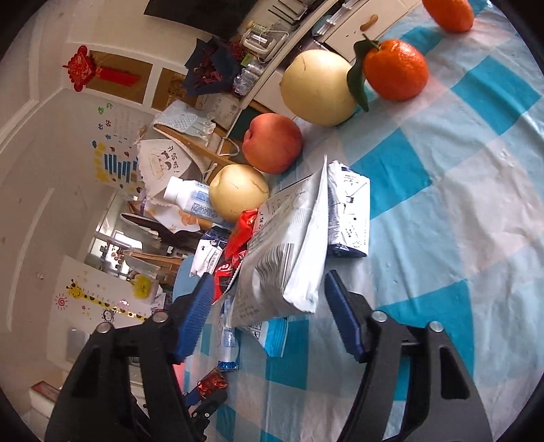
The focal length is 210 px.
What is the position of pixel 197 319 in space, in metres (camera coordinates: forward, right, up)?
(0.081, -0.032, -0.043)

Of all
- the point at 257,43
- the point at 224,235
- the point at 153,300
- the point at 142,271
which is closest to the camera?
the point at 224,235

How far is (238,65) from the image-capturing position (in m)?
1.057

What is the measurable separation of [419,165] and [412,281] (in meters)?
0.072

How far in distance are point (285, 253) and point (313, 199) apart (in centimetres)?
3.7

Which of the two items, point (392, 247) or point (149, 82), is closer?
point (392, 247)

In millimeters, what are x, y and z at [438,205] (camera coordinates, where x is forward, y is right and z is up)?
(87, 94, 9)

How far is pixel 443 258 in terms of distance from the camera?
76mm

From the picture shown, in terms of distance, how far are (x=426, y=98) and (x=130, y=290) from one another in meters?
3.828

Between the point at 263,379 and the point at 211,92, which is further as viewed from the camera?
the point at 211,92

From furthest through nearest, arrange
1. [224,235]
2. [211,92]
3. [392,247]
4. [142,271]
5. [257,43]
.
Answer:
1. [142,271]
2. [211,92]
3. [257,43]
4. [224,235]
5. [392,247]

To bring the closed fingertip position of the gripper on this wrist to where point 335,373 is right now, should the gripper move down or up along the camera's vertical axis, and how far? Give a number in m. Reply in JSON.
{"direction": "down", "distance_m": 0.061}

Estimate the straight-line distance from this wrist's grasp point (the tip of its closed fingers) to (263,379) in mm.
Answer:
115

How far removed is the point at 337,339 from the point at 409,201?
99mm

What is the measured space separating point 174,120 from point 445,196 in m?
1.392

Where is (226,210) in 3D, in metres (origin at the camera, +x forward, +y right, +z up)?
(0.267, -0.055, 0.015)

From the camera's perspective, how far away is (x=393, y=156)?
124mm

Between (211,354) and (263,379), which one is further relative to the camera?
(211,354)

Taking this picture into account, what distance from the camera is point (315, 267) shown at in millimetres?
93

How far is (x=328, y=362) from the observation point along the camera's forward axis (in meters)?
0.112

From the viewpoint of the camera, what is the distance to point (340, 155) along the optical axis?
0.180m

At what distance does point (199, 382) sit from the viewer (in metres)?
0.201

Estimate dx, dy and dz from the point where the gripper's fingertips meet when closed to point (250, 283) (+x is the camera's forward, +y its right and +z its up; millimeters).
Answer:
(1, -13, -3)

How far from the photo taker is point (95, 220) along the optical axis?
11.051ft

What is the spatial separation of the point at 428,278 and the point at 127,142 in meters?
2.468

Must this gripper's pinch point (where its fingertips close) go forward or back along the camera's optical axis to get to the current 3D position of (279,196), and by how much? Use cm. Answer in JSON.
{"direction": "forward", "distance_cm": 5.8}

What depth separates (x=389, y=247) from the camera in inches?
4.31
